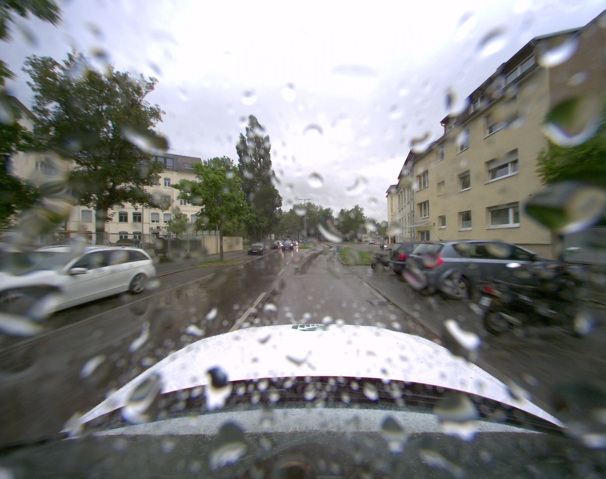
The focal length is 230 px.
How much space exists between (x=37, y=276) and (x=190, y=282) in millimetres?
4492

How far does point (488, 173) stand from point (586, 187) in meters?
5.75

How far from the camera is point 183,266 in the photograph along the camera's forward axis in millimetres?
13063

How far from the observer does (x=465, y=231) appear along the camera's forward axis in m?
15.1

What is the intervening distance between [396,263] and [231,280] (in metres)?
6.45

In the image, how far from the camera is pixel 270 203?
57464mm

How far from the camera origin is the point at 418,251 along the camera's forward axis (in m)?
6.89

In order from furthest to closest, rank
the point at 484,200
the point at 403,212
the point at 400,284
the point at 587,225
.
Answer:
the point at 403,212 → the point at 484,200 → the point at 587,225 → the point at 400,284

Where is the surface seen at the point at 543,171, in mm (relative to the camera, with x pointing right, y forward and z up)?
(9466, 9083, 2624)

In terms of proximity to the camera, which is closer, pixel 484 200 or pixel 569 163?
pixel 569 163

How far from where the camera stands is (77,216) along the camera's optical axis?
3922 centimetres

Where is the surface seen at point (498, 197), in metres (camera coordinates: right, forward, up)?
(10.47, 12.44, 2.22)

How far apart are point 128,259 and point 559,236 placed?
1627 centimetres

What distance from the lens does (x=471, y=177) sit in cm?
1438

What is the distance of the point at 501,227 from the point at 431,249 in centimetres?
854

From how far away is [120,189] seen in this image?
13913mm

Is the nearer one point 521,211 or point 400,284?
point 400,284

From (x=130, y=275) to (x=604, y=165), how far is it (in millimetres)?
14845

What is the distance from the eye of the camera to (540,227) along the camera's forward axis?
33.6 ft

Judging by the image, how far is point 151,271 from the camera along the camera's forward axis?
24.3ft

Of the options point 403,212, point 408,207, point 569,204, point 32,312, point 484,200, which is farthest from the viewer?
point 403,212

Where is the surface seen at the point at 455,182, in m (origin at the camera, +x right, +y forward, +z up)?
(10.51, 16.12, 3.90)

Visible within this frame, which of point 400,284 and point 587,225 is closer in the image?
point 400,284
